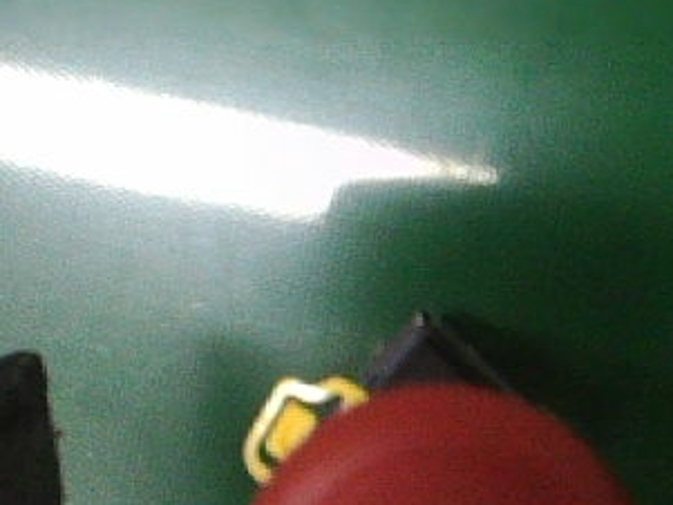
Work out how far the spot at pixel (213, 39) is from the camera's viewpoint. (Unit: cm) Close to 18 cm.
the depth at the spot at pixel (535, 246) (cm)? The depth is 17 cm.
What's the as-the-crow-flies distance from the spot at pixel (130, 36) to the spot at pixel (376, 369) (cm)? Looks like 7 cm.
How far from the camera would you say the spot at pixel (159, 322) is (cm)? 18 cm or so.
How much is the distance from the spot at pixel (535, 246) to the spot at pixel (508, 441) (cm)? Somewhere around 8 cm.
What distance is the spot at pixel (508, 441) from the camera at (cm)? The spot at pixel (508, 441) sits about 10 cm away.
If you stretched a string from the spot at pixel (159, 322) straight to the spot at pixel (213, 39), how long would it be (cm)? Around 5 cm, point to point.
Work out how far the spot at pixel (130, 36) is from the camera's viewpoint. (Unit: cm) Estimated at 18 cm.
